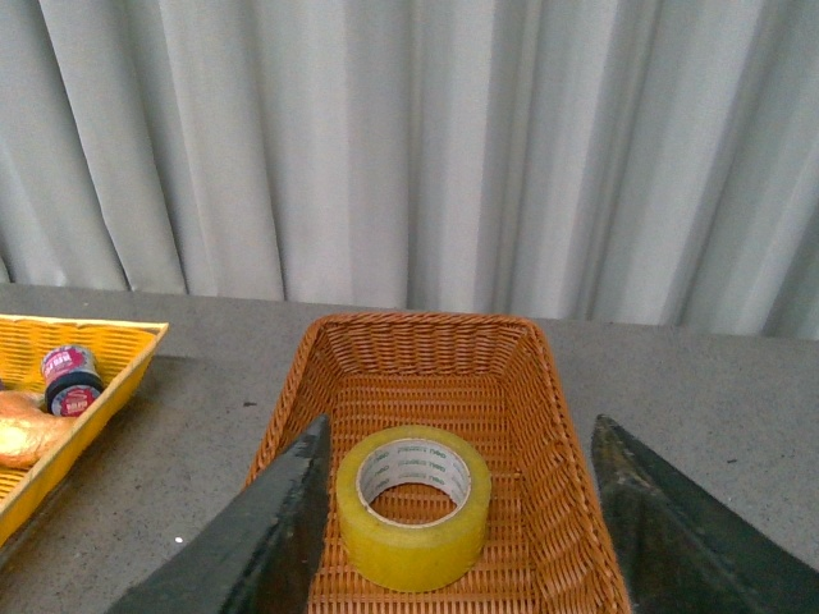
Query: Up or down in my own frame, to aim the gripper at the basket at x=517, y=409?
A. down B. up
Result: A
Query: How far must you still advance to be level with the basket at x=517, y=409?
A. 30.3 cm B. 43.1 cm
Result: A
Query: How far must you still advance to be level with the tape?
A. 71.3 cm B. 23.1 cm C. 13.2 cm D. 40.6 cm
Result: C
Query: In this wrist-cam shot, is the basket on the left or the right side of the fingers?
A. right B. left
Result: A
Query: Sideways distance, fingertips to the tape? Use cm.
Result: 0.8 cm to the left
